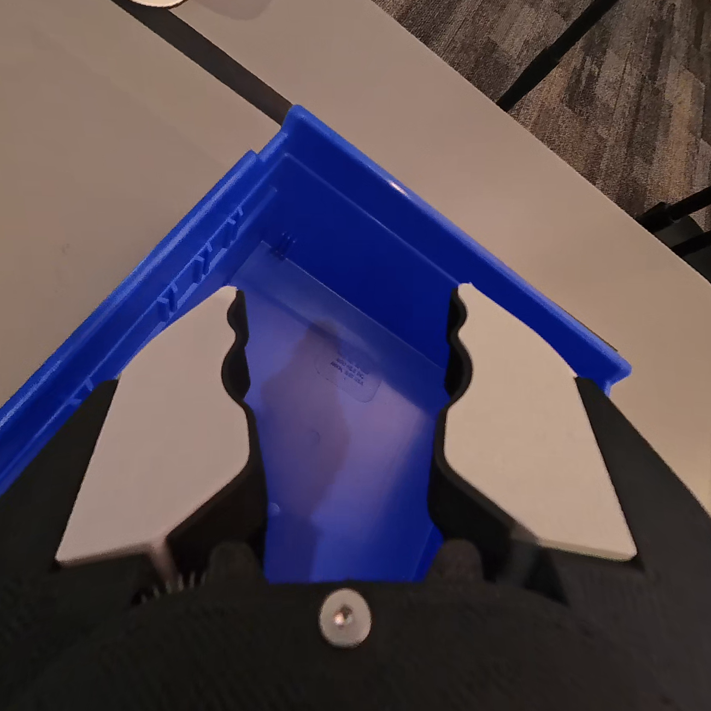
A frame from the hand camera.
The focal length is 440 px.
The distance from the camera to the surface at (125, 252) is 24.2 centimetres.
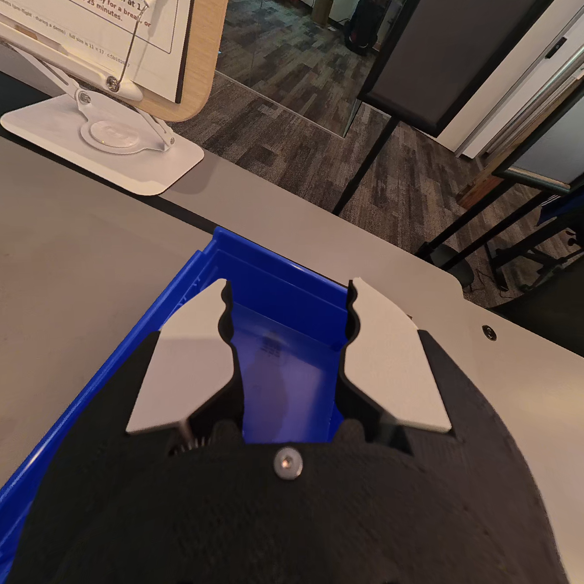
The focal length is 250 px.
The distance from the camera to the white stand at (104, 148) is 36.0 centimetres.
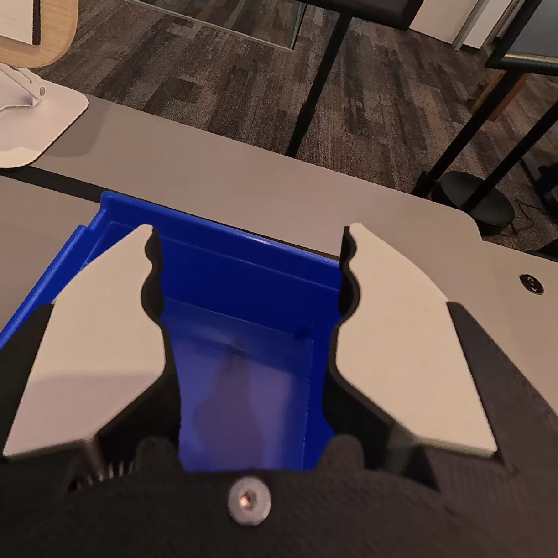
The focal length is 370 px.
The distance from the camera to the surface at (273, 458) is 28.7 centimetres.
